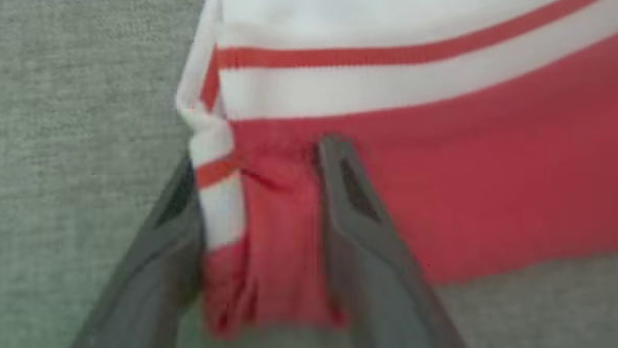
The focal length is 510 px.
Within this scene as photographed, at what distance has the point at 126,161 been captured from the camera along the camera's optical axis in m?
0.098

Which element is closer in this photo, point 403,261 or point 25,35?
point 403,261

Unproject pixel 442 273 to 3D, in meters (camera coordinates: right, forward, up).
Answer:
(0.025, 0.100, -0.019)

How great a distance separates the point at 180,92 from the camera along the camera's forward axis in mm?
104

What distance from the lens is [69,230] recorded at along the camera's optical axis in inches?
3.64

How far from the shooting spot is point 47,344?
0.087 metres

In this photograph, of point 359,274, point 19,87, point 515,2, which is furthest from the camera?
point 515,2

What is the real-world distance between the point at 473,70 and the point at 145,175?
7.5 centimetres

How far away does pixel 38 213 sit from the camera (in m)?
0.093

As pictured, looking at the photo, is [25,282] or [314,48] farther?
[314,48]

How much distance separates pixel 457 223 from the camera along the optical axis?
0.339 feet

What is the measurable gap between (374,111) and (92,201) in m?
0.061

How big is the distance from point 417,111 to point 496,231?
2.9cm

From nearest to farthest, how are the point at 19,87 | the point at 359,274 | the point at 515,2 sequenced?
the point at 359,274
the point at 19,87
the point at 515,2

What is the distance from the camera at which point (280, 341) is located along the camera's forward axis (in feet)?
0.305

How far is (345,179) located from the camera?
96mm

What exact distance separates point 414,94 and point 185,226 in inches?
2.32

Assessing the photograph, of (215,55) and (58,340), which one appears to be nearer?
(58,340)

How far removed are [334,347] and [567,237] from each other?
5.2 cm

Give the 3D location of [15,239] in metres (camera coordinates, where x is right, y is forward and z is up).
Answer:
(-0.055, 0.091, -0.013)

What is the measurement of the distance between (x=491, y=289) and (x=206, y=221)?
56 mm

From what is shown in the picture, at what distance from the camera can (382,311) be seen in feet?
0.241

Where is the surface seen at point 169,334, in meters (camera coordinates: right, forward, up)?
(-0.020, 0.073, -0.023)
